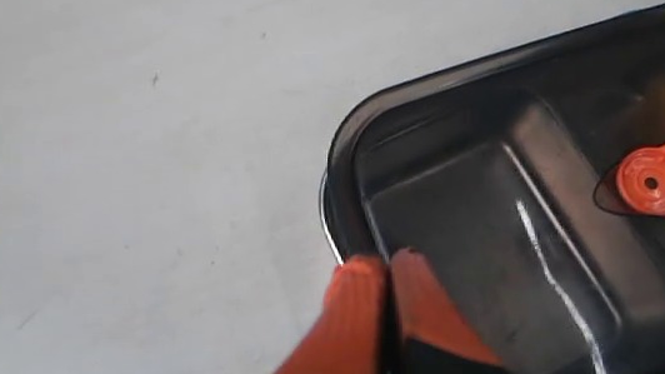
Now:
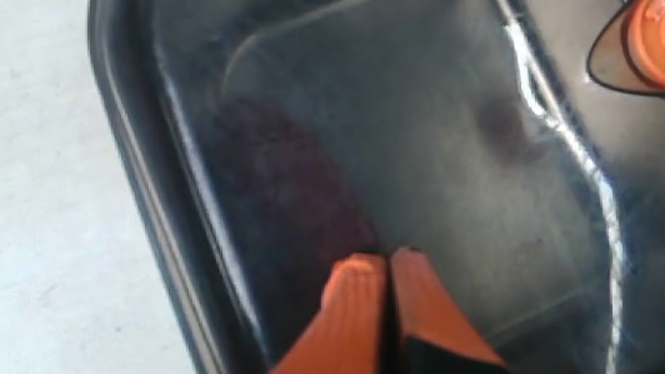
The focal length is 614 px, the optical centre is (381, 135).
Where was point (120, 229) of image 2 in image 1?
hidden
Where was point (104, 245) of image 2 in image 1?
hidden
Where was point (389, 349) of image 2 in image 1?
on the gripper
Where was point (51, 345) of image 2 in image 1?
out of view
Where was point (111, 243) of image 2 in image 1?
hidden
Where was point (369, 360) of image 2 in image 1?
on the gripper
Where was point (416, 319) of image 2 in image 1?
on the gripper
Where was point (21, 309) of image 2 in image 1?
out of view
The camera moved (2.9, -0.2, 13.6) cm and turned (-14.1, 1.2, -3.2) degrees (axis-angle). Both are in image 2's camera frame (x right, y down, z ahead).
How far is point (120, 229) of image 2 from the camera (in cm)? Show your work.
Same point in image 1: hidden, so can't triangulate
Depth ≈ 17.0 cm
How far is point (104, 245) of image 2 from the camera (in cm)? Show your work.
Same point in image 1: hidden, so can't triangulate
Depth ≈ 16.9 cm
